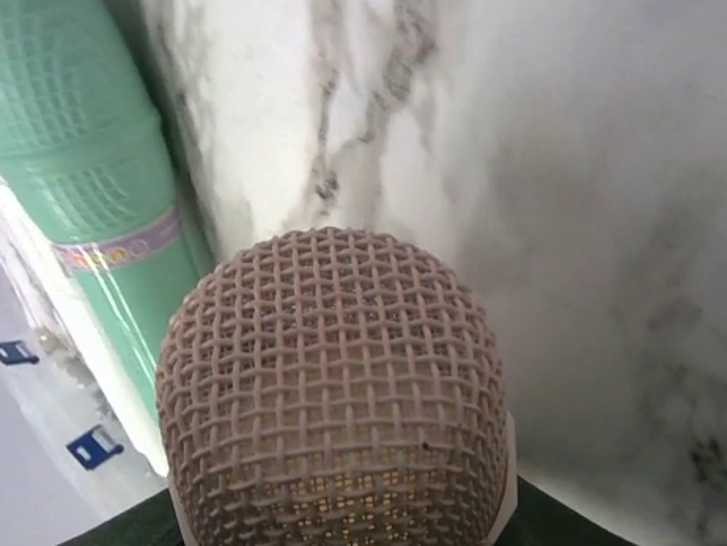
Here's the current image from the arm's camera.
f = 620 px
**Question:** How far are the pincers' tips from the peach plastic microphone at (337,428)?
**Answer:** 0.073 m.

